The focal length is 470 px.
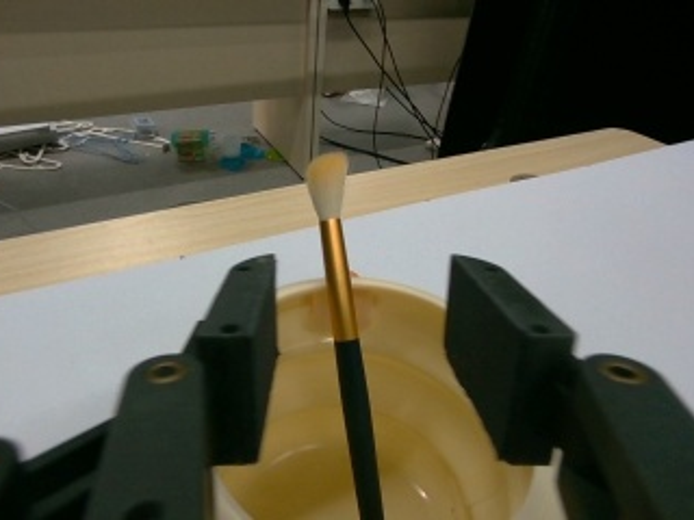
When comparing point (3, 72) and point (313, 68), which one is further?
point (313, 68)

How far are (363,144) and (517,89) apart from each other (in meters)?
0.81

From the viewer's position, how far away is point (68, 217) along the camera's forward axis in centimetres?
148.1

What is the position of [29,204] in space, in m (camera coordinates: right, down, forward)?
(-1.064, -0.185, 1.518)

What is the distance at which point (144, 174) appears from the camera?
1.75 metres

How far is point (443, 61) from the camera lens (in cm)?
168.4

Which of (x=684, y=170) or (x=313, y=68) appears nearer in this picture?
(x=684, y=170)

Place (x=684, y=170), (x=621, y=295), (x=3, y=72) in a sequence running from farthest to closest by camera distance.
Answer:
1. (x=3, y=72)
2. (x=684, y=170)
3. (x=621, y=295)

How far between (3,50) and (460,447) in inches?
56.63

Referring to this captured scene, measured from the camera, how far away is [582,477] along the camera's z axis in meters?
0.07

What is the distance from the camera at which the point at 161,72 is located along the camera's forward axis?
52.11 inches

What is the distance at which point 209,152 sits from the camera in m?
1.86

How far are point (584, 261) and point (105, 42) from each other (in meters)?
1.32

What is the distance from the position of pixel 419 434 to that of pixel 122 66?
1.41 meters

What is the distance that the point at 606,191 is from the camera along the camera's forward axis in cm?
43.5

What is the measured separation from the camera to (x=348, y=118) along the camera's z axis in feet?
7.25

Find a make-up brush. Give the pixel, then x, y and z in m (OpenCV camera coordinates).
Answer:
(343, 326), at (-0.001, 0.015, 0.106)

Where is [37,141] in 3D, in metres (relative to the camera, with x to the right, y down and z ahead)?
(-1.252, -0.479, 1.837)
